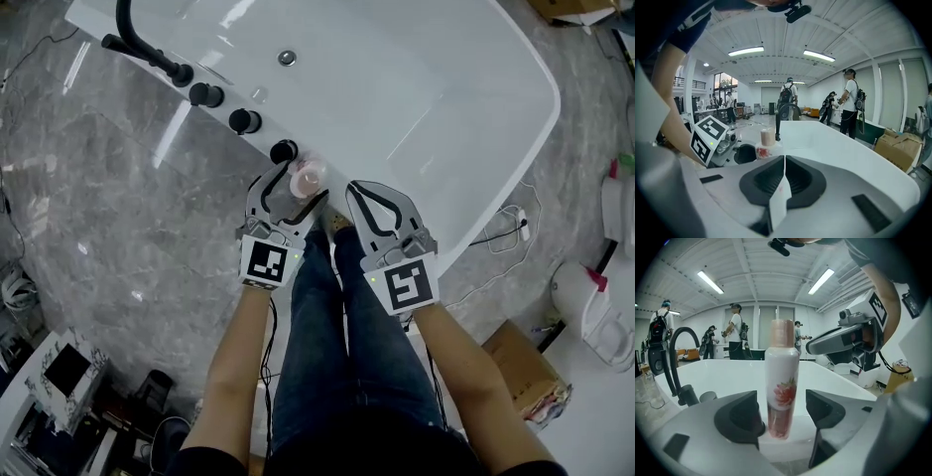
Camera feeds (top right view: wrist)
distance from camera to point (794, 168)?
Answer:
Point (794, 168) sits about 84 mm away.
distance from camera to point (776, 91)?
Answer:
Point (776, 91) sits about 5049 mm away.
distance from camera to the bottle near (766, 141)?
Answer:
The bottle near (766, 141) sits about 143 mm away.
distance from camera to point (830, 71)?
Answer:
Point (830, 71) sits about 3266 mm away.
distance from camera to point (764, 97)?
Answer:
Point (764, 97) sits about 5001 mm away.
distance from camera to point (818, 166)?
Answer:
Point (818, 166) sits about 71 mm away.
